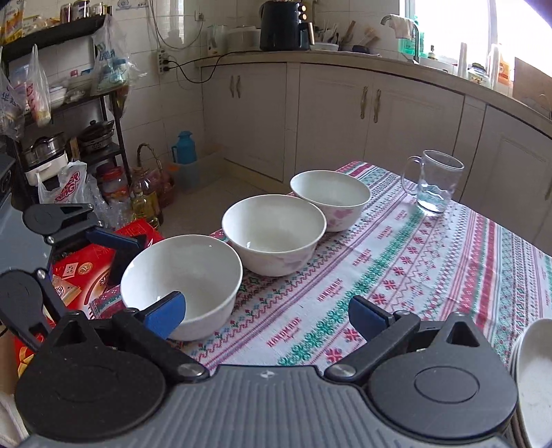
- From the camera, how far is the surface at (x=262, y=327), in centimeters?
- 22.8 cm
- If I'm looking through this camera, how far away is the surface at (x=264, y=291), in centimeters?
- 26.3 cm
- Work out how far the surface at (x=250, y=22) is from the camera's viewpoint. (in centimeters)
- 139.3 cm
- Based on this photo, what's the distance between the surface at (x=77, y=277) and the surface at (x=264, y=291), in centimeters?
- 44.7 cm
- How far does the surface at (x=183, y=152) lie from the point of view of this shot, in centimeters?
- 150.1 cm
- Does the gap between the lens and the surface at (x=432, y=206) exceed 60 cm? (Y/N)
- N
